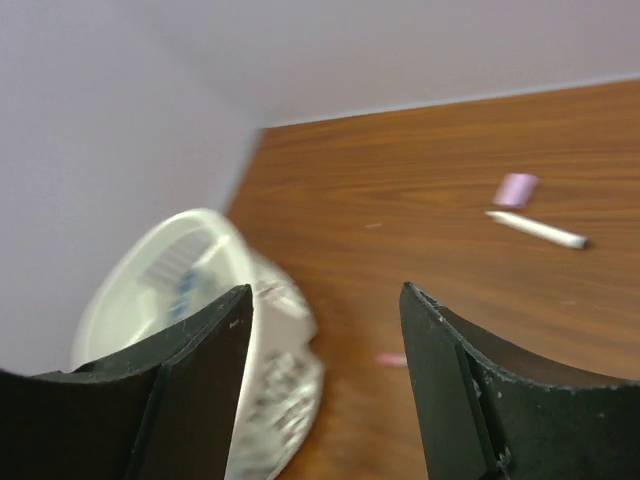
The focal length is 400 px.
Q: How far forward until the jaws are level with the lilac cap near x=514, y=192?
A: 0.251 metres from the fingertips.
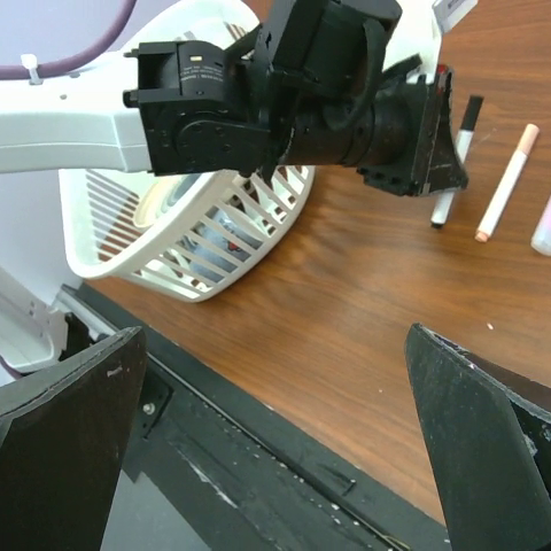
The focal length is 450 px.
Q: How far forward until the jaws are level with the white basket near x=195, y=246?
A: 0.276 metres from the fingertips.
